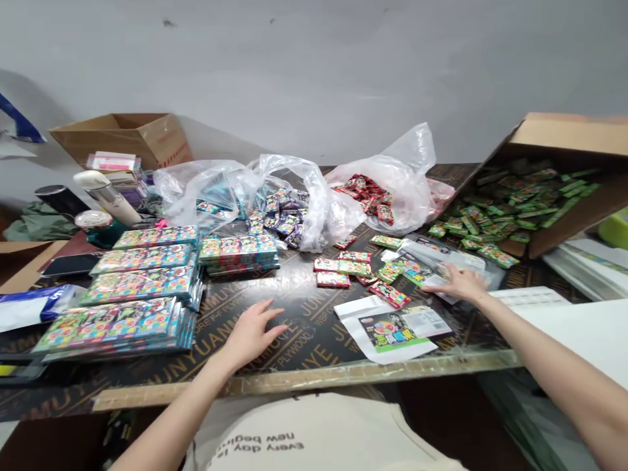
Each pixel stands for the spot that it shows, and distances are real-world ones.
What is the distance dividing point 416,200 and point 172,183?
2.580ft

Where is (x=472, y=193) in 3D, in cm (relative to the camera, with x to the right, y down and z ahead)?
(59.2, -21.4, 87.8)

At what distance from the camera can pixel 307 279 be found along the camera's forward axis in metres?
0.550

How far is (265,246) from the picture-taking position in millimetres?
514

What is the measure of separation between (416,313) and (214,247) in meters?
0.523

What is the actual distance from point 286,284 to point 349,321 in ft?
0.590

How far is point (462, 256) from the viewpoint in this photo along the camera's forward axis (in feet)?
2.248

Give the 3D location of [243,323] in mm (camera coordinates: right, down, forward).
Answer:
(-122, 199, 338)

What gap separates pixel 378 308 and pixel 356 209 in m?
0.344

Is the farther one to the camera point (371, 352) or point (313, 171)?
point (313, 171)

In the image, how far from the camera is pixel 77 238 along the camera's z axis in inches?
22.69

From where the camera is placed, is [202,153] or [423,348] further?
[202,153]

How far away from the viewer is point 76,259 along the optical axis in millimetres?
499

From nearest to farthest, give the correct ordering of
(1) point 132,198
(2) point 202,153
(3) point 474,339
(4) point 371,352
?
(4) point 371,352 → (3) point 474,339 → (1) point 132,198 → (2) point 202,153

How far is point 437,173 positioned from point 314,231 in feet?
3.505

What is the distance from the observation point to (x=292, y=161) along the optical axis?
627 millimetres

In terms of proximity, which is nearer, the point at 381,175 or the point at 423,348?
the point at 423,348

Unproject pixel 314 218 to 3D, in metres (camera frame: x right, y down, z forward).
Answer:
(-0.001, -0.064, 0.596)

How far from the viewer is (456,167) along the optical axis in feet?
4.489

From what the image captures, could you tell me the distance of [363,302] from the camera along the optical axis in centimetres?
51.4

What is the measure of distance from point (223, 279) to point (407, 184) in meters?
0.657

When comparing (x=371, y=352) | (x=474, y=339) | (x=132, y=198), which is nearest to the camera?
(x=371, y=352)

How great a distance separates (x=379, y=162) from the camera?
728mm
